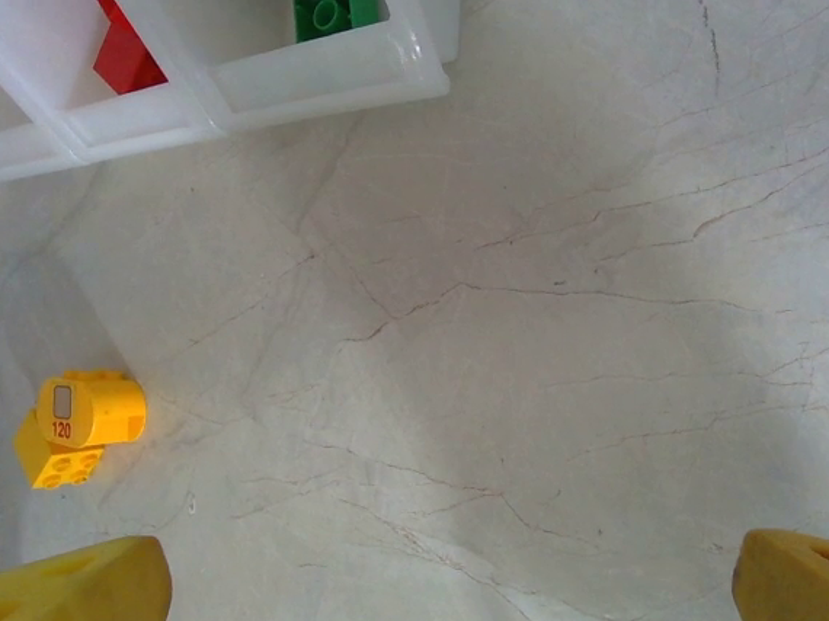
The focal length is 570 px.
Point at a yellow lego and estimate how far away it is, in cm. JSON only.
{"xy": [51, 464], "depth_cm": 34.2}
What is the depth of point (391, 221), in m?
0.254
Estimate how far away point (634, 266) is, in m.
0.202
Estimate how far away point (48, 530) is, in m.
0.397
